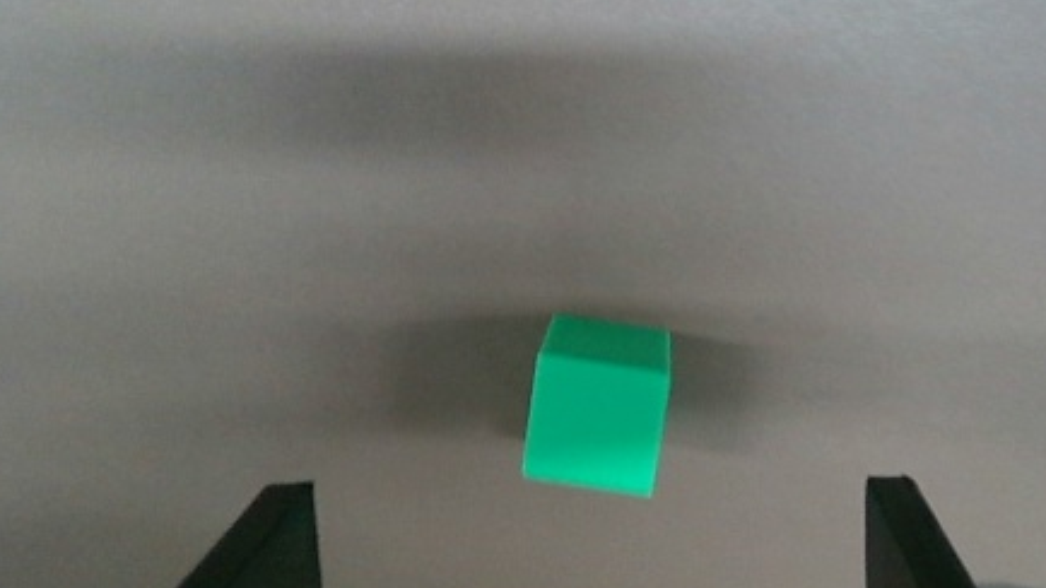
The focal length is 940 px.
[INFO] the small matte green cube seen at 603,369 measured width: 1.4 in.
